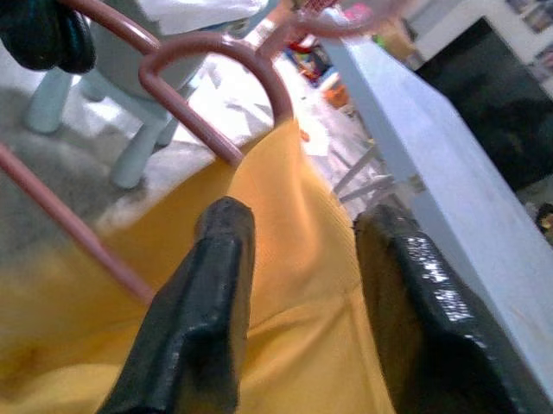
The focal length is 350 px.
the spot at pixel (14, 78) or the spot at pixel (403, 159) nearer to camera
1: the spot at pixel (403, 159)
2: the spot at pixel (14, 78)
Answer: 1: the spot at pixel (403, 159)
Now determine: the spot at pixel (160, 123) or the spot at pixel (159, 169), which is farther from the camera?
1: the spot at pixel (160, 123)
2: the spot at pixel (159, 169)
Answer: 2: the spot at pixel (159, 169)
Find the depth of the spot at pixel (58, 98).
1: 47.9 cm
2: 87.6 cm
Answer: 2: 87.6 cm
